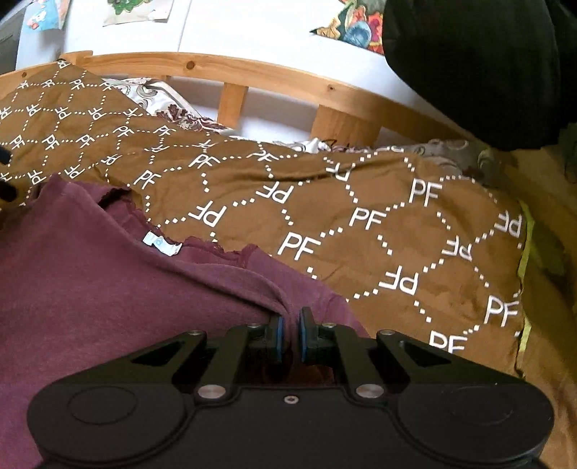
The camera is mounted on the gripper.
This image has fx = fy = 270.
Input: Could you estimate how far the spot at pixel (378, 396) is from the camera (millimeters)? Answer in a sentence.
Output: The spot at pixel (378, 396) sits 53 millimeters from the camera.
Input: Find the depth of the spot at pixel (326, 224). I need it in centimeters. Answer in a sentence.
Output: The spot at pixel (326, 224) has a depth from the camera of 26.6 centimeters.
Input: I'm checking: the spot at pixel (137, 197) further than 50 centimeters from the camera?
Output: Nope
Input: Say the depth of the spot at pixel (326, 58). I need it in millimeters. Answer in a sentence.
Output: The distance between the lens and the spot at pixel (326, 58) is 436 millimeters.
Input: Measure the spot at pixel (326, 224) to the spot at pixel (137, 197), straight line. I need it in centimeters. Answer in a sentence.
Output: The segment joining the spot at pixel (326, 224) and the spot at pixel (137, 197) has a length of 21.8 centimeters.
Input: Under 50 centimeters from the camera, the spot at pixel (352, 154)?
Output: Yep
